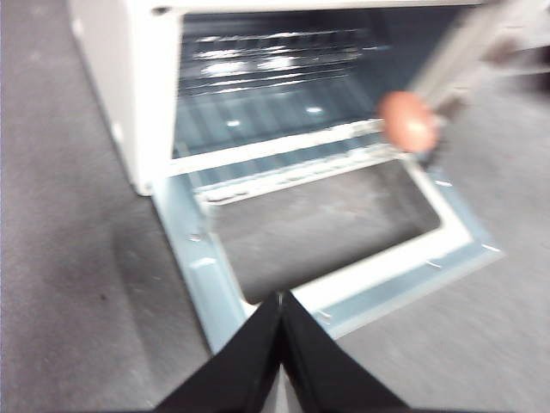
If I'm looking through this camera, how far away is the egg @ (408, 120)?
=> 14.2 inches
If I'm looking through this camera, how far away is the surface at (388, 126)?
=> 14.9 inches
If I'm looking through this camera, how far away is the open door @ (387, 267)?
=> 13.4 inches
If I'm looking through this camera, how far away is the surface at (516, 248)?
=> 17.9 inches
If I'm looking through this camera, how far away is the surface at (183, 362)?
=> 11.4 inches
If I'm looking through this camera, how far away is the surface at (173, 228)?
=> 11.9 inches
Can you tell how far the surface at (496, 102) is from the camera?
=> 23.7 inches
